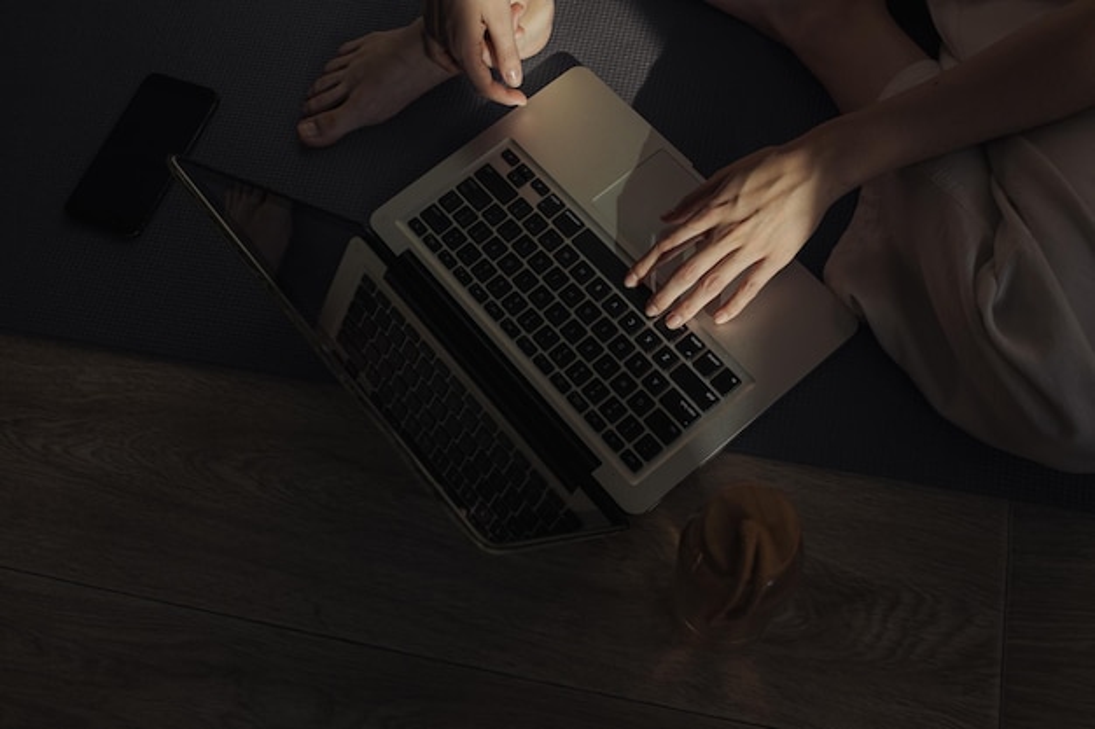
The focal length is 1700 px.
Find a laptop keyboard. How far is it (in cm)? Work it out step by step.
Location: (574, 308)
Edges: (455, 189), (686, 427)
Size in the image = sqrt((686 - 455)^2 + (427 - 189)^2) = 332 px
Real size: about 23.6 cm
Depth = focal length * real size / size in the image = 1700 * 23.6 / 332 = 120.8 cm
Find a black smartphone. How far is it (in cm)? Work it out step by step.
Location: (140, 154)
Edges: (93, 224), (191, 83)
Size in the image = sqrt((191 - 93)^2 + (224 - 83)^2) = 172 px
Real size: about 13.3 cm
Depth = focal length * real size / size in the image = 1700 * 13.3 / 172 = 131.5 cm
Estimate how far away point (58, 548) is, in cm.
121.0
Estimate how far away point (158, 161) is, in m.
1.31
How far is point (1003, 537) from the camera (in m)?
1.17
